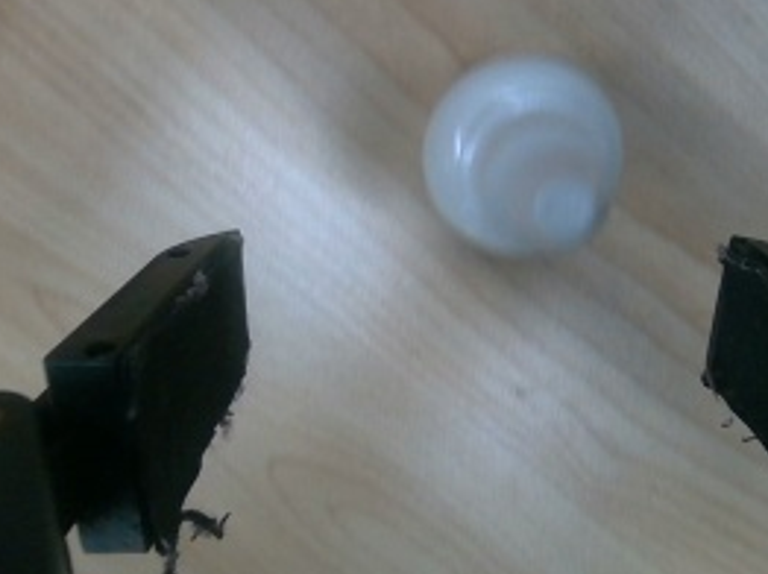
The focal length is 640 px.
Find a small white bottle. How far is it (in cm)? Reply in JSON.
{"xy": [526, 156], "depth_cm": 14.5}
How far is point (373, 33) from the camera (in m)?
0.140
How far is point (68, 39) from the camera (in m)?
0.144
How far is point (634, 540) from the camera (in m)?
0.175
